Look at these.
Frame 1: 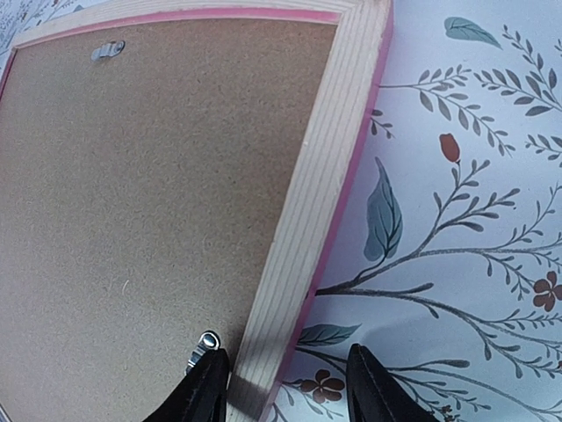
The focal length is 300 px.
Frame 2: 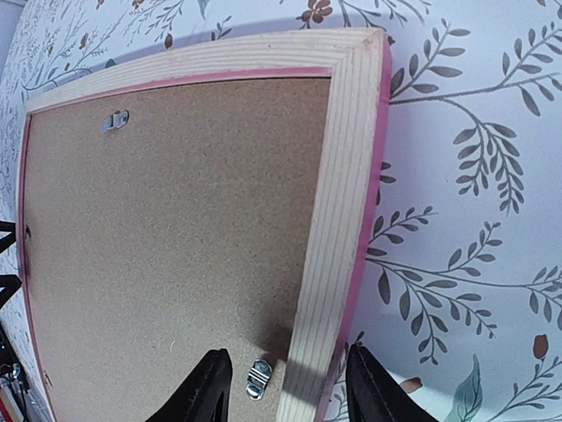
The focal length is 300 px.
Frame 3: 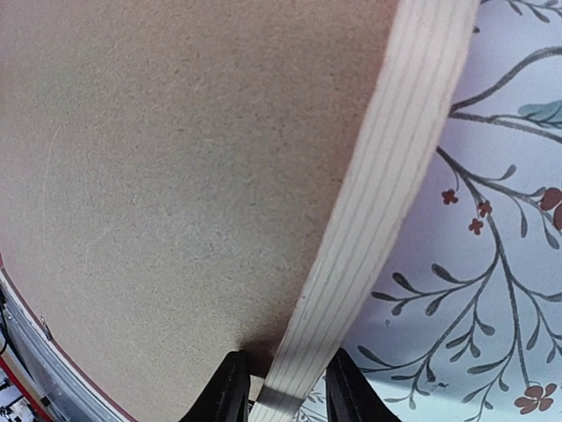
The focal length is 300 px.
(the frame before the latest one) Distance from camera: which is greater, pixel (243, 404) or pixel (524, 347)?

pixel (243, 404)

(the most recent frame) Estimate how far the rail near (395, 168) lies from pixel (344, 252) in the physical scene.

0.023 m

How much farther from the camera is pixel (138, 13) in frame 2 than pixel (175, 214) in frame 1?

0.038 m

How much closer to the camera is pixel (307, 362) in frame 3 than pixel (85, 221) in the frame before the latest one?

0.076 m

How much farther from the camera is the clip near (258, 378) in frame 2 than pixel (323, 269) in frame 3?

0.031 m

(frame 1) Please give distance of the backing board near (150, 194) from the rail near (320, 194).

0.073 m

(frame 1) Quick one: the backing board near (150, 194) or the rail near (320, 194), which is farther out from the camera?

the backing board

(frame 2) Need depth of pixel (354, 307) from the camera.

0.095 m

